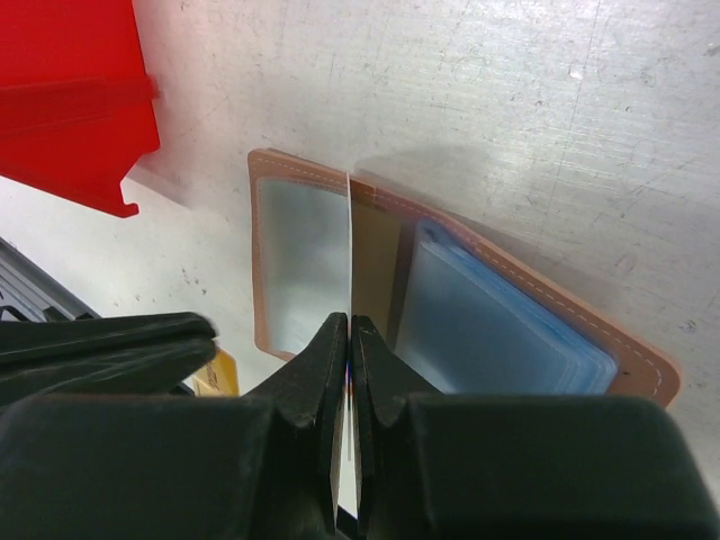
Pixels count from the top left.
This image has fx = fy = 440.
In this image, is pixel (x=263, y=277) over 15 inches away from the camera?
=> No
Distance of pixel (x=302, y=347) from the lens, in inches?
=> Around 8.3 inches
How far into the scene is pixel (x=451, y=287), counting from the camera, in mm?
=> Around 136 millimeters
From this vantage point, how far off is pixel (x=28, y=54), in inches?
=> Around 6.3 inches
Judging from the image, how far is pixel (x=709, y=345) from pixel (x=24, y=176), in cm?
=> Around 23.2 centimeters
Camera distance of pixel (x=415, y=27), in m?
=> Around 0.121 meters
